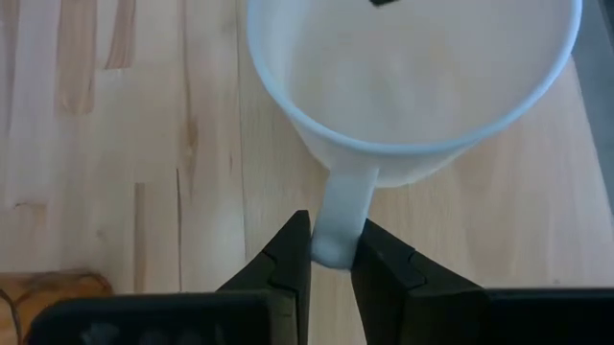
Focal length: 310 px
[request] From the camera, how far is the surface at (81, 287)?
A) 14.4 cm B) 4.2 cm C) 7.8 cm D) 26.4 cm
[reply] D
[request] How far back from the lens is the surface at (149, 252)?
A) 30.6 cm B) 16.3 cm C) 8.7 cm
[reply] A
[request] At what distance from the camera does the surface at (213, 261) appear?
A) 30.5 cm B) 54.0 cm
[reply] A
